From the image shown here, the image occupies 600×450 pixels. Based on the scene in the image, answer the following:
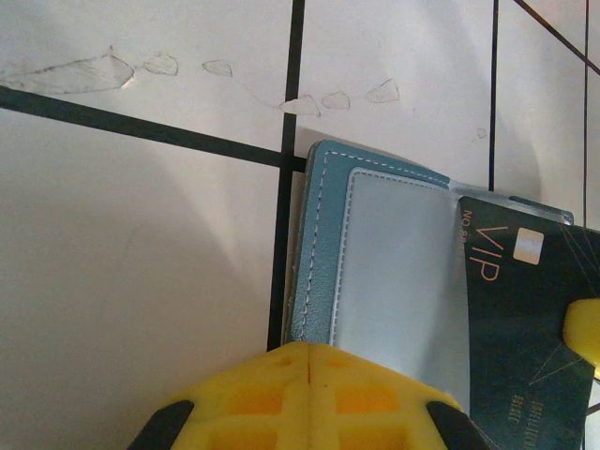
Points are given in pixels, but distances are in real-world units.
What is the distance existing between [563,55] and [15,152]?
0.806 feet

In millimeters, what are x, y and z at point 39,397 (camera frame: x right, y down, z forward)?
(-46, 31, 66)

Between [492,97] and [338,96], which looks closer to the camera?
[338,96]

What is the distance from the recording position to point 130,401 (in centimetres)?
7.4

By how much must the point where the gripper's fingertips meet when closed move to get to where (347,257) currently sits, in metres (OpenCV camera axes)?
(0.012, -0.026, 0.005)

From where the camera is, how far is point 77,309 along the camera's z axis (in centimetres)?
6.9

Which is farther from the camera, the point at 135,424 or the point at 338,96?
the point at 338,96

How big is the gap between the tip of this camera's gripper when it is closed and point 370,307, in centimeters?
2.4

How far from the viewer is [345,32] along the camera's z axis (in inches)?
4.30

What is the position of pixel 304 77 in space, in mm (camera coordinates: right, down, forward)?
(2, -41, 100)

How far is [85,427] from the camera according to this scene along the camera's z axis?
0.229 feet

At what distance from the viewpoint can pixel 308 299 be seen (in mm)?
92

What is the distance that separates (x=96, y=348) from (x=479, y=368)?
0.364ft

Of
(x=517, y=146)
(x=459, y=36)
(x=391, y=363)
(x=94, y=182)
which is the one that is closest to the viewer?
(x=94, y=182)

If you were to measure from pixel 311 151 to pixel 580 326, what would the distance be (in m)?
0.100

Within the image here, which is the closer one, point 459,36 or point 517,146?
point 459,36

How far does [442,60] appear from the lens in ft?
0.445

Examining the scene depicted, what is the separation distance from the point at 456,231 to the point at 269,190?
6.6 centimetres

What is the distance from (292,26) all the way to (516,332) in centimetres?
11.5

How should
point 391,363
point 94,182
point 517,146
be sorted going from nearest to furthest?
1. point 94,182
2. point 391,363
3. point 517,146

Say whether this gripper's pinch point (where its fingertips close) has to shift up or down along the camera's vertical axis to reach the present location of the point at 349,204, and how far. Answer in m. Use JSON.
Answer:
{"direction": "up", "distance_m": 0.040}

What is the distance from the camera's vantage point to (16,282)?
0.211 feet

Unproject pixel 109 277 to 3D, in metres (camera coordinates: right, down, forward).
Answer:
(-0.037, 0.010, 0.073)

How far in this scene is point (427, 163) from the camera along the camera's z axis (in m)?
0.129

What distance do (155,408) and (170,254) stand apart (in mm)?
32

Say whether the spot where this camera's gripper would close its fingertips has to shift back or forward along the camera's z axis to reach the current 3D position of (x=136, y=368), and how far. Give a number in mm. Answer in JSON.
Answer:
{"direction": "back", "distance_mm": 19}

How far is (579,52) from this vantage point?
209 mm
